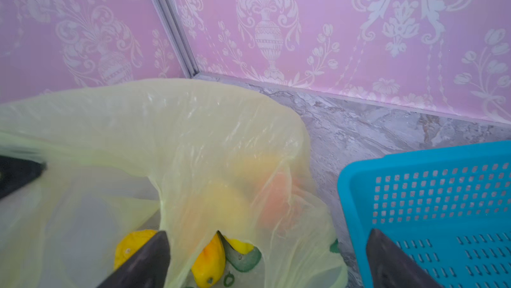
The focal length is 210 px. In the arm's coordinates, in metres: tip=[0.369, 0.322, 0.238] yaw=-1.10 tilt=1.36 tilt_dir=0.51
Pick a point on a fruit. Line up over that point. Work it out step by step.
Fruit: at (210, 263)
Spot straight below the gripper: below the image
Gap right in the image ~ -0.100 m
Gap up in the image ~ 0.060 m
Image right, in the arm's axes = (cos(yaw), sin(yaw)) = (cos(-1.10), sin(-1.10)) = (0.454, -0.891)
Image up, in the arm's axes = (-sin(yaw), cos(yaw)) = (0.891, 0.454)
Move = gap right * image right + gap up * image up = -0.100 * (0.454, -0.891) + 0.060 * (0.891, 0.454) = (0.008, 0.116) m
New position = tip + move = (0.369, 0.322) + (0.008, 0.116) = (0.377, 0.438) m
Length of the move = sqrt(0.008**2 + 0.116**2) = 0.116 m
Lined up already (within 0.02 m)? 0.116 >= 0.02, so no
